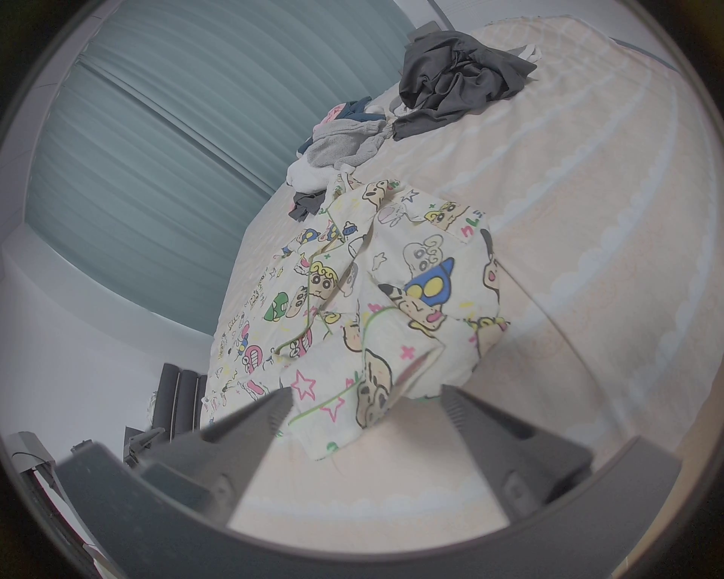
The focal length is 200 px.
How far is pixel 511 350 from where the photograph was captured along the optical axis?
97 mm

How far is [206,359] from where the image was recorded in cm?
156.3

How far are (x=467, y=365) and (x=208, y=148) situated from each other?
1608 millimetres

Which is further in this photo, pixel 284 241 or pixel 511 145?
pixel 284 241

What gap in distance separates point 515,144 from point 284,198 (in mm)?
812

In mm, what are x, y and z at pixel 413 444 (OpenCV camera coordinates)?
(33, 99, 102)

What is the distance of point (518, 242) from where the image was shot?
0.121 m

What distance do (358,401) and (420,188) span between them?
234mm

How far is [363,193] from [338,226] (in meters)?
0.053

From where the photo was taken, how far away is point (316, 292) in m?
0.213

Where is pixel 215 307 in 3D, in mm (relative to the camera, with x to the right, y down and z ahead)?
(-1451, 182, 1660)

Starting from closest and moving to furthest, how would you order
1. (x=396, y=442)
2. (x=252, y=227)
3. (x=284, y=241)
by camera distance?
(x=396, y=442) < (x=284, y=241) < (x=252, y=227)

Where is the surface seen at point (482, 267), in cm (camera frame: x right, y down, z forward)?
(7.6, -1.4, 11.0)

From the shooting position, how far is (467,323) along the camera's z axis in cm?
10.4

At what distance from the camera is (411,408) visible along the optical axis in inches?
4.48

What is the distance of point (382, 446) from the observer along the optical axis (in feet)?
0.365

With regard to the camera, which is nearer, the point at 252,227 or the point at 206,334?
the point at 252,227

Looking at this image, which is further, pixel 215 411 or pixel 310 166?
pixel 310 166

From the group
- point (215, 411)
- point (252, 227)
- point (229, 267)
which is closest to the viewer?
point (215, 411)

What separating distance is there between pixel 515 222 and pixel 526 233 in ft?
0.048

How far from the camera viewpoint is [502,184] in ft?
0.487

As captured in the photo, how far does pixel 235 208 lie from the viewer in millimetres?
1219

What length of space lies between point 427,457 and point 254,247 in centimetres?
76.6
